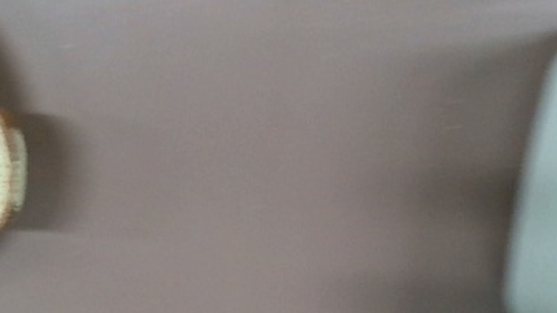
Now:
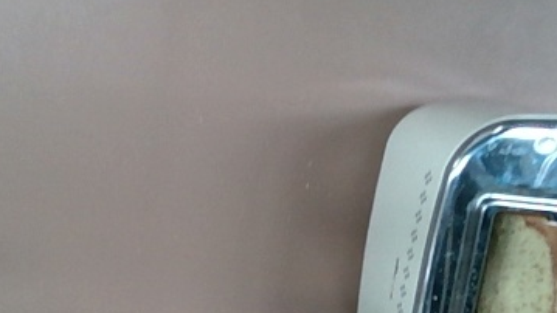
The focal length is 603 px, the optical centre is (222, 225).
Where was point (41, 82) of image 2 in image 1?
[152, 21]
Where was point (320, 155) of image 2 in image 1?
[469, 91]
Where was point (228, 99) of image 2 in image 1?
[363, 30]
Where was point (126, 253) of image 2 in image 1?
[246, 208]
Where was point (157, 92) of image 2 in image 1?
[281, 25]
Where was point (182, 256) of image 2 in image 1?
[308, 210]
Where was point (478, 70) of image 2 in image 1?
out of view
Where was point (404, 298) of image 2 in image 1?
out of view
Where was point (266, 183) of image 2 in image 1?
[404, 125]
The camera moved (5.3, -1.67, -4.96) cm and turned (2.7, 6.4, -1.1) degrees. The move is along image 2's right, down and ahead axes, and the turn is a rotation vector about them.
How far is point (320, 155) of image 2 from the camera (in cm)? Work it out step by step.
Match in image 1: (469, 91)
Lens distortion: small
Without the rotation = (469, 91) rotated by (-2.7, -6.4, 1.1) degrees = (394, 129)
Disparity in x = 394 - 320 = 74 px
Pixels from centre = 394 - 222 = 172 px
Depth = (focal length * move right - pixels from centre * move ahead) / disparity = (603 * 5.3 - 172 * (-4.96)) / 74 = (3195.9 - (-853.12)) / 74 = 4049.02 / 74 = 54.7 cm
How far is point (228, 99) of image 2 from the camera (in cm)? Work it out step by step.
Match in image 1: (363, 30)
Lens distortion: small
Without the rotation = (363, 30) rotated by (-2.7, -6.4, 1.1) degrees = (295, 66)
Disparity in x = 295 - 228 = 67 px
Pixels from centre = 295 - 222 = 73 px
Depth = (focal length * move right - pixels from centre * move ahead) / disparity = (603 * 5.3 - 73 * (-4.96)) / 67 = (3195.9 - (-362.08)) / 67 = 3557.98 / 67 = 53.1 cm
